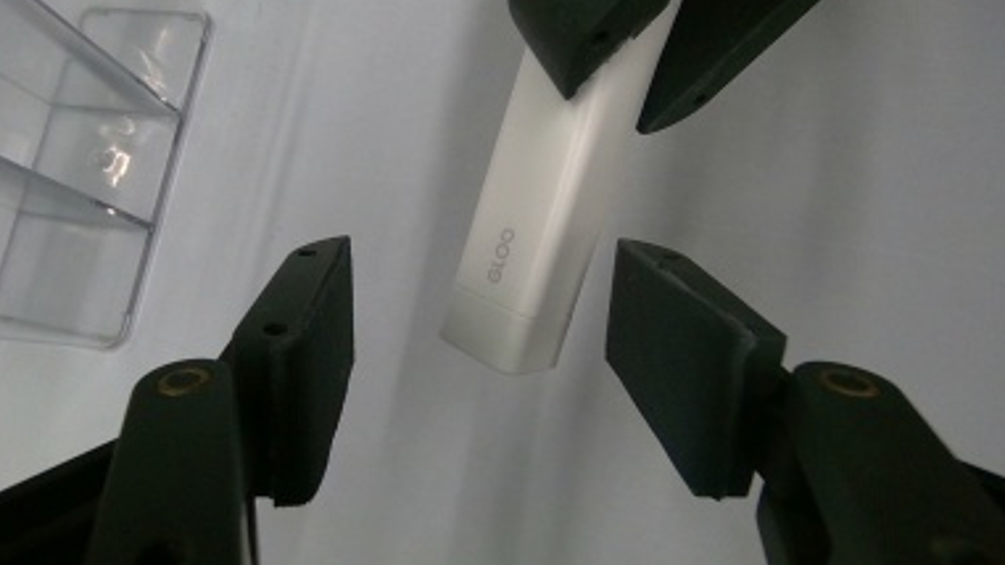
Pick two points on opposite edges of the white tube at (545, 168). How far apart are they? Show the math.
True size ≈ 2.3 cm
Endpoints: (493, 152), (611, 190)
Apparent size = √((611 - 493)² + (190 - 152)²) = 124 px
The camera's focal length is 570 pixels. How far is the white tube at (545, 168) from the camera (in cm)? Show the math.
Distance = focal length · true size / apparent size = 570 · 2.3 / 124 = 10.6 cm
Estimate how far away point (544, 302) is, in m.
0.10
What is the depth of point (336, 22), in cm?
20.1
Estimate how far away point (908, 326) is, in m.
0.15
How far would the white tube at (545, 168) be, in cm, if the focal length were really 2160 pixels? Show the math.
Distance = focal length · true size / apparent size = 2160 · 2.3 / 124 = 40.1 cm
